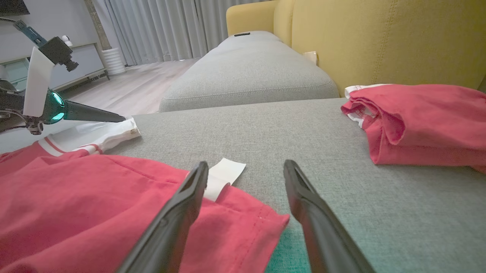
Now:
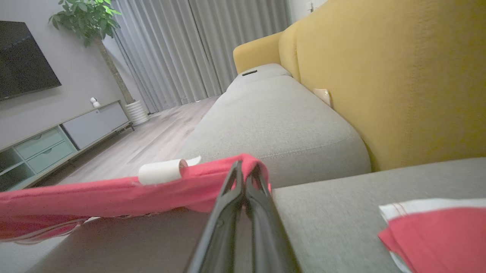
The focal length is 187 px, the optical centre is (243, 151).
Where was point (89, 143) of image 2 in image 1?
[60, 85]
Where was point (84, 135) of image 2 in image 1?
[54, 74]
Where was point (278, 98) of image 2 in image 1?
[271, 53]
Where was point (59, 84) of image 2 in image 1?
[26, 12]
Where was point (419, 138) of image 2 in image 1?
hidden
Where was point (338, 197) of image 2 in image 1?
[317, 100]
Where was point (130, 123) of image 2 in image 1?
[106, 71]
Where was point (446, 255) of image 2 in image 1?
[380, 92]
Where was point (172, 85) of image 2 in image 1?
[155, 38]
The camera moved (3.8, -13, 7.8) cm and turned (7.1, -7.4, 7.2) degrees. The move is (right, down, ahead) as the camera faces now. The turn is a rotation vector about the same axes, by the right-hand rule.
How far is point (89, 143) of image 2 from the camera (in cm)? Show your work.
Match in image 1: (60, 85)
Lens distortion: too large to triangulate
Depth ~ 213.6 cm
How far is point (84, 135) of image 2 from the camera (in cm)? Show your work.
Match in image 1: (54, 74)
Lens distortion: too large to triangulate
Depth ~ 208.2 cm
